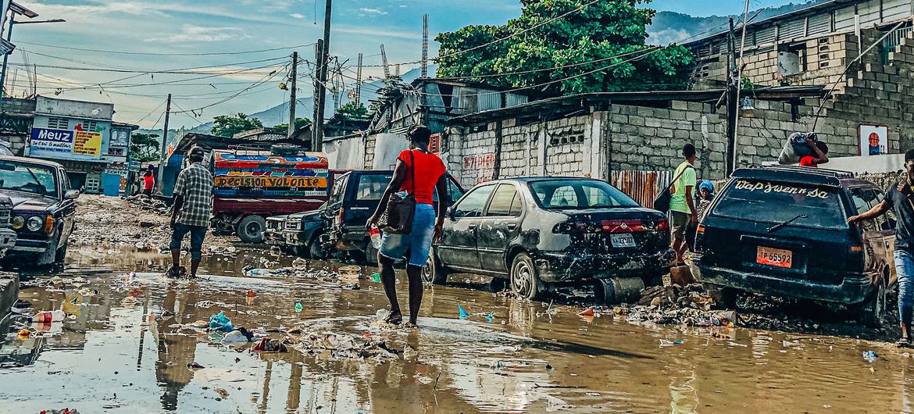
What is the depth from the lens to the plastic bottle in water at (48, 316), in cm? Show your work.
Edge pixels: (31, 317), (65, 316)
Physical span across the view ≈ 27.3 cm
Apparent span = √((65 − 31)² + (317 − 316)²) = 34 px
Focal length ≈ 740 px
Distance from the camera = focal length × physical span / apparent span = 740 × 27.3 / 34 = 594.2 cm
